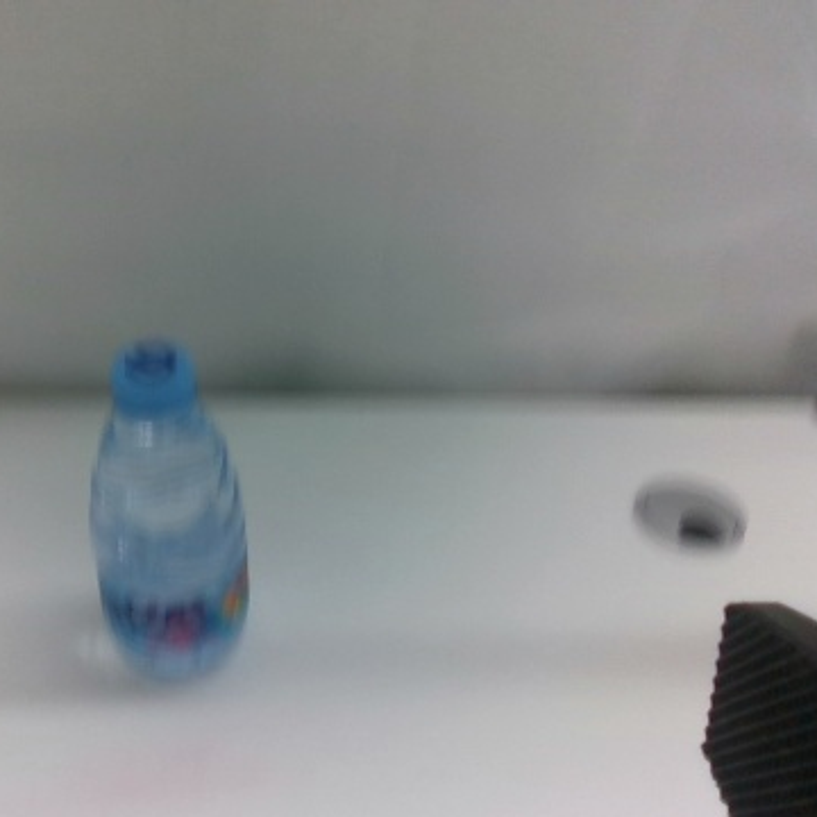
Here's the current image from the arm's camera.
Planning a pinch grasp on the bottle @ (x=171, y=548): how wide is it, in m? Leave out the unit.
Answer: 0.059
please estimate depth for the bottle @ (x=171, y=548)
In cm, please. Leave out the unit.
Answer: 39.6
